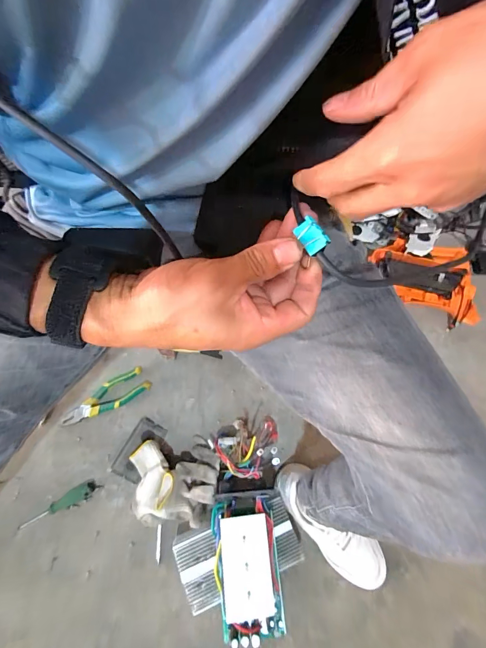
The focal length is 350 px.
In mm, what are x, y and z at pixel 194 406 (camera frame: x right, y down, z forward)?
(-108, 184, 779)

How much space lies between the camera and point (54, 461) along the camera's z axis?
0.735 m

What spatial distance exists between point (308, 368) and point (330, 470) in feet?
0.862

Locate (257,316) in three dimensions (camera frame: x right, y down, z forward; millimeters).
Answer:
(9, -5, 222)

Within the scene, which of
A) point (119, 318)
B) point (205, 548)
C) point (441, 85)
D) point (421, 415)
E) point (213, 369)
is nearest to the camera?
point (441, 85)

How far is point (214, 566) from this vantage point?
2.015 ft

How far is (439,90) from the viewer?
0.149m

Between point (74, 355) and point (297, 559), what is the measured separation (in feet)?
1.765

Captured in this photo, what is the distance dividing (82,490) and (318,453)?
488 millimetres

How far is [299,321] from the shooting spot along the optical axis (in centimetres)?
23.7

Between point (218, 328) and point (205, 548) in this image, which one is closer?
point (218, 328)

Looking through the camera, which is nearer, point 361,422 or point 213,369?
point 361,422

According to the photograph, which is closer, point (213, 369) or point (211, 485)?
point (211, 485)

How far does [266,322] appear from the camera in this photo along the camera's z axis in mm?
223

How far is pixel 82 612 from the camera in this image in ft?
2.148

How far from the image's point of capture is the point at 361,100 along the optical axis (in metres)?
0.190

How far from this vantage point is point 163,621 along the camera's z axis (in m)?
0.649

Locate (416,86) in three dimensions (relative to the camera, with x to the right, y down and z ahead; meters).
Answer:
(0.079, -0.108, 0.159)

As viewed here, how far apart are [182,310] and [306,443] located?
0.622 m

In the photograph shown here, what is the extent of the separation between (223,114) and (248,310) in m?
0.114

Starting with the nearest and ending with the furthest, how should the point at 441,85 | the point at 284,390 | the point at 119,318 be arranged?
the point at 441,85 → the point at 119,318 → the point at 284,390

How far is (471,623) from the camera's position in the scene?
0.644 metres

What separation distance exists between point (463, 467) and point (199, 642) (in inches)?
25.47
